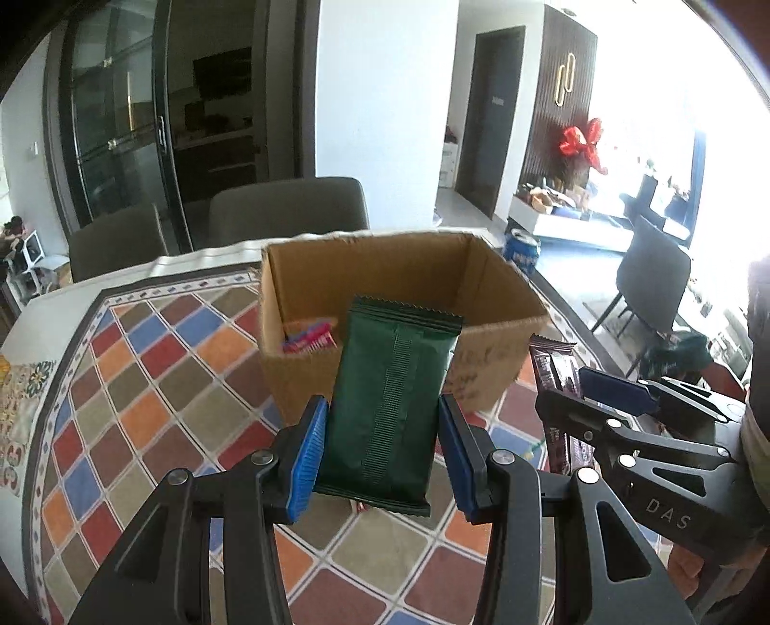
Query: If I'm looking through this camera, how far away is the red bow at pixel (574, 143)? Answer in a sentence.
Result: Seen from the camera, the red bow at pixel (574, 143) lies at a depth of 171.8 cm.
